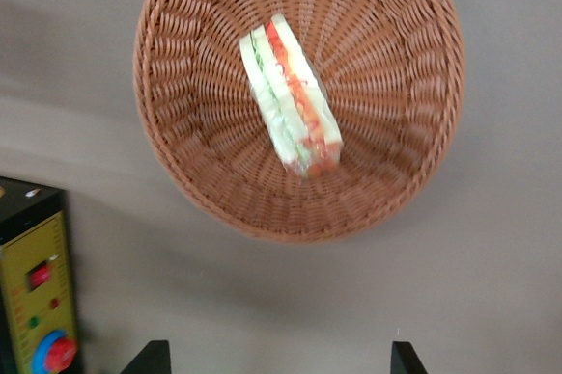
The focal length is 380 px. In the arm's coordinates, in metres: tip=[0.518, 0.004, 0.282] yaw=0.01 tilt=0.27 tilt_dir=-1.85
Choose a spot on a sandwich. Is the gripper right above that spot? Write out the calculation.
Sandwich: pixel (289, 96)
Spot straight below the gripper: (317, 175)
Offset right in the picture ≈ -0.018 m
Offset up in the picture ≈ 0.088 m
Picture right, in the arm's axes = (cos(yaw), sin(yaw)) = (cos(0.01), sin(0.01)) = (1.000, 0.010)
Picture up, in the arm's axes = (-sin(yaw), cos(yaw)) = (-0.010, 1.000)
Move = offset right × picture right + offset up × picture up = -0.018 × (1.000, 0.010) + 0.088 × (-0.010, 1.000) = (-0.019, 0.088) m
Goal = tip + move = (0.518, 0.004) + (-0.019, 0.088) = (0.499, 0.092) m
Distance to move = √((-0.019)² + 0.088²) = 0.090 m
Lined up (within 0.02 m)? 0.090 ≥ 0.02, so no
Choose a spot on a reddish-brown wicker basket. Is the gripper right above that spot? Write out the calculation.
Reddish-brown wicker basket: pixel (396, 135)
Spot straight below the gripper: (317, 175)
Offset right in the picture ≈ 0.081 m
Offset up in the picture ≈ 0.042 m
Picture right, in the arm's axes = (cos(yaw), sin(yaw)) = (cos(0.01), sin(0.01)) = (1.000, 0.010)
Picture up, in the arm's axes = (-sin(yaw), cos(yaw)) = (-0.010, 1.000)
Move = offset right × picture right + offset up × picture up = 0.081 × (1.000, 0.010) + 0.042 × (-0.010, 1.000) = (0.081, 0.043) m
Goal = tip + move = (0.518, 0.004) + (0.081, 0.043) = (0.599, 0.047) m
Distance to move = √(0.081² + 0.043²) = 0.092 m
Lined up (within 0.02 m)? 0.092 ≥ 0.02, so no
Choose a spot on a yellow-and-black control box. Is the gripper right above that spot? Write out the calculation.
Yellow-and-black control box: pixel (40, 289)
Spot straight below the gripper: (317, 175)
Offset right in the picture ≈ -0.319 m
Offset up in the picture ≈ -0.127 m
Picture right, in the arm's axes = (cos(yaw), sin(yaw)) = (cos(0.01), sin(0.01)) = (1.000, 0.010)
Picture up, in the arm's axes = (-sin(yaw), cos(yaw)) = (-0.010, 1.000)
Move = offset right × picture right + offset up × picture up = -0.319 × (1.000, 0.010) + (-0.127) × (-0.010, 1.000) = (-0.318, -0.130) m
Goal = tip + move = (0.518, 0.004) + (-0.318, -0.130) = (0.200, -0.126) m
Distance to move = √((-0.318)² + (-0.130)²) = 0.344 m
Lined up (within 0.02 m)? 0.344 ≥ 0.02, so no
